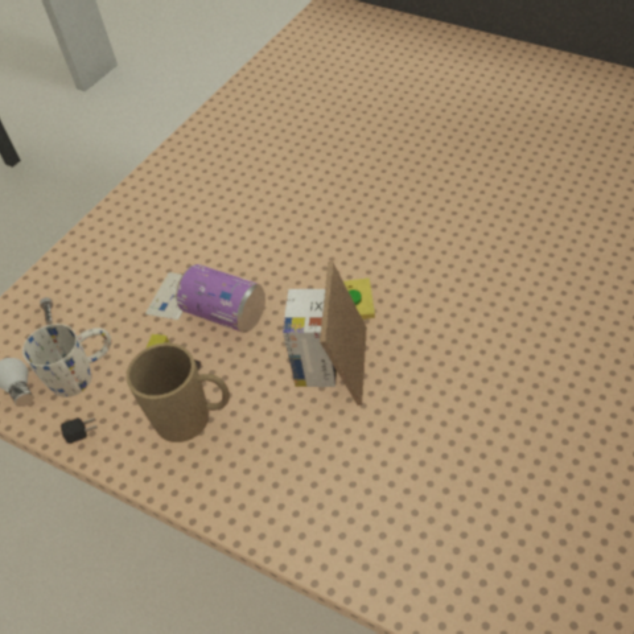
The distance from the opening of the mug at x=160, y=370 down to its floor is 11.2 cm.
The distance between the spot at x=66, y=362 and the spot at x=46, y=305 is 18.8 cm.
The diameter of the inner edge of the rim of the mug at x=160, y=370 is 7.7 cm.
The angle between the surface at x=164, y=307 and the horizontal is 0°.
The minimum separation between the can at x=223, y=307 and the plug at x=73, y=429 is 19.6 cm.
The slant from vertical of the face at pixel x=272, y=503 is 90°.
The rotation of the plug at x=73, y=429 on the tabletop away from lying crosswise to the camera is 20°.
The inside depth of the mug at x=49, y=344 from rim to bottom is 7.6 cm.
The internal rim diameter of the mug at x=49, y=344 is 6.8 cm.
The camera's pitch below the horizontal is 50°.
